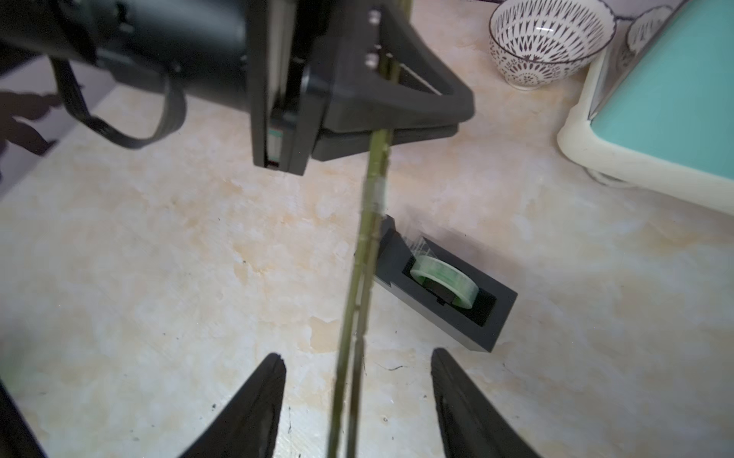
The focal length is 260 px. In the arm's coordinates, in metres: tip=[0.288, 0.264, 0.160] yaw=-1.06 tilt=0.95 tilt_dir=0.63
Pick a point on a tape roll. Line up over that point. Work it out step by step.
Tape roll: at (429, 268)
Where the gripper would land: (362, 366)
Error right in the image: about 0.038 m
Error up in the image: about 0.058 m
Image right, in the arm's axes = (cos(yaw), sin(yaw)) = (cos(-1.06), sin(-1.06)) = (0.489, -0.872)
Image up, in the arm's axes = (-sin(yaw), cos(yaw)) = (0.872, 0.489)
Move = error right * image right + error up * image up = 0.038 * (0.489, -0.872) + 0.058 * (0.872, 0.489) = (0.069, -0.005) m
Target = tip + move = (0.288, 0.264) + (0.069, -0.005) = (0.357, 0.259) m
Length of the move = sqrt(0.069^2 + (-0.005)^2) = 0.069 m
Lined up already (within 0.02 m)? 0.069 >= 0.02, so no
